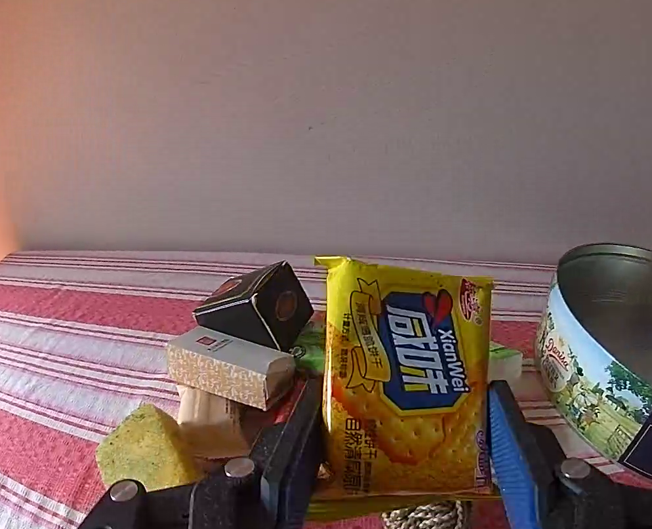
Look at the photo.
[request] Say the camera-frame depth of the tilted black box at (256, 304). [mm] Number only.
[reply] 250
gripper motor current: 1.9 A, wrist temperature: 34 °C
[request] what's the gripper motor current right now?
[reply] the gripper motor is drawing 1.9 A.
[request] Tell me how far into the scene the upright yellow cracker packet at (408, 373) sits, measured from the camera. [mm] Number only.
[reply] 98
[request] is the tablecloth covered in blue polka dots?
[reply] no, red and white stripes
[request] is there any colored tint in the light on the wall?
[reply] yes, an orange glow at the left edge
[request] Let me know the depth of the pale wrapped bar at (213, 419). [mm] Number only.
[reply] 219
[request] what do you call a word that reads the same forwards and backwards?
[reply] it's called a palindrome.
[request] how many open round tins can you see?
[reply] just one
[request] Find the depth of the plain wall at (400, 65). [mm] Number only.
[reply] 345
